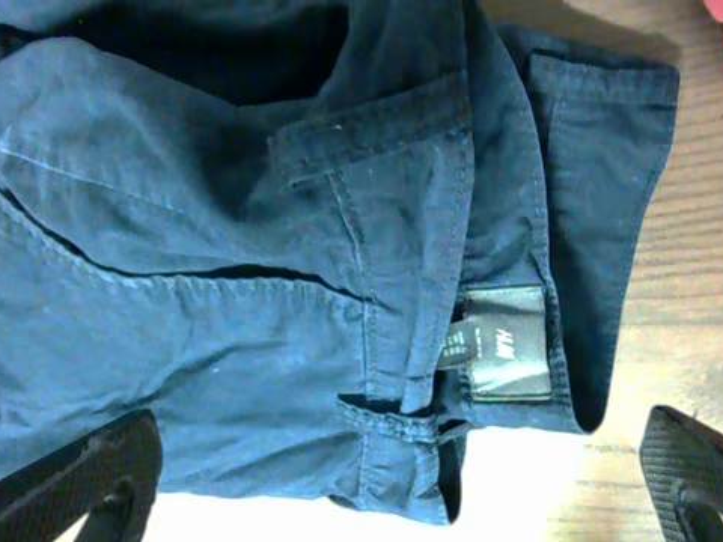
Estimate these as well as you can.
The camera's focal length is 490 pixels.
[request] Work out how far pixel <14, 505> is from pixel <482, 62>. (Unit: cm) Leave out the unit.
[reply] 16
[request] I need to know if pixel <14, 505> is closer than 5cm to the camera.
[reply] no
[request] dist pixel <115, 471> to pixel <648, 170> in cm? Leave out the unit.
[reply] 18
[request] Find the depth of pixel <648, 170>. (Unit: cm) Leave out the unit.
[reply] 17
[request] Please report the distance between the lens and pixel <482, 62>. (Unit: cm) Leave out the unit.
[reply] 16
